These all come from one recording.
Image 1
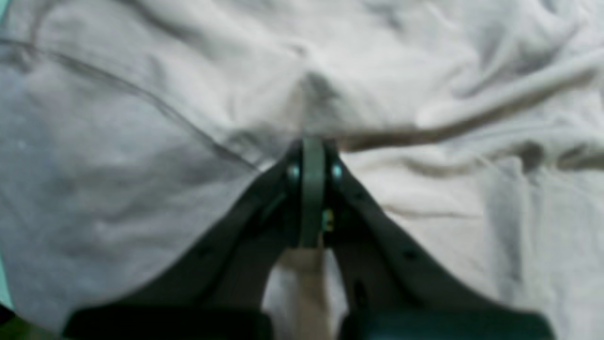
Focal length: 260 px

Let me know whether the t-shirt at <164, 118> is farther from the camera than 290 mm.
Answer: no
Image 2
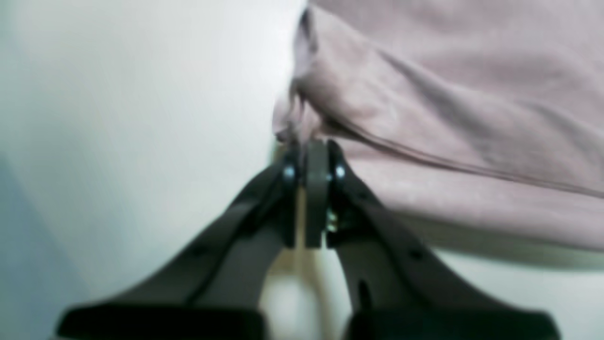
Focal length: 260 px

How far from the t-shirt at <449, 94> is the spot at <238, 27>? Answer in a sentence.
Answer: Measured point to point, the spot at <238, 27> and the t-shirt at <449, 94> are 133 mm apart.
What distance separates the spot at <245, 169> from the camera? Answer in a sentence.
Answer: The camera sees the spot at <245, 169> at a depth of 158 mm.
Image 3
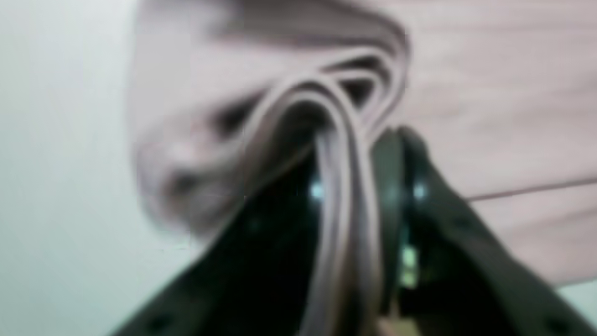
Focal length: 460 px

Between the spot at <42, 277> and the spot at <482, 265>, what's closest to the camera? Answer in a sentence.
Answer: The nearer to the camera, of the spot at <42, 277> and the spot at <482, 265>, is the spot at <482, 265>.
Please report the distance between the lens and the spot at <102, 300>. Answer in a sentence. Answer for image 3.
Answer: In camera coordinates, the spot at <102, 300> has a depth of 200 mm.
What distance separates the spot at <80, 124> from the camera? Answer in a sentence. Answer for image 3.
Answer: The range from the camera to the spot at <80, 124> is 183 mm.
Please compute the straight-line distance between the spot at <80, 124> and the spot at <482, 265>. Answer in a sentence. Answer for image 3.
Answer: distance from the spot at <80, 124> to the spot at <482, 265> is roughly 161 mm
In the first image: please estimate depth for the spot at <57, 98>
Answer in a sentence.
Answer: The spot at <57, 98> has a depth from the camera of 112 mm.
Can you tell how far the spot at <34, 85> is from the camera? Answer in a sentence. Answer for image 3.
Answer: The estimated depth of the spot at <34, 85> from the camera is 181 mm.
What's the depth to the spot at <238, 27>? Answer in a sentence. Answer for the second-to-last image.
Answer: In camera coordinates, the spot at <238, 27> has a depth of 160 mm.
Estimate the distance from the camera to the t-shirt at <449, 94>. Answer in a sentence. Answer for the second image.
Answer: The camera depth at the t-shirt at <449, 94> is 147 mm.
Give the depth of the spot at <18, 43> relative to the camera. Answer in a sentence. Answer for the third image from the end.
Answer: The distance between the camera and the spot at <18, 43> comes out to 108 mm.
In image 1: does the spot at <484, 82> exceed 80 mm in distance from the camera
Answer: yes
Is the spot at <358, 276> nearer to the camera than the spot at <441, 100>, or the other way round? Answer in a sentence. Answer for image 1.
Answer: Of the spot at <441, 100> and the spot at <358, 276>, the camera is closer to the spot at <358, 276>.
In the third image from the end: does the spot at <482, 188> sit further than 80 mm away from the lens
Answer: yes
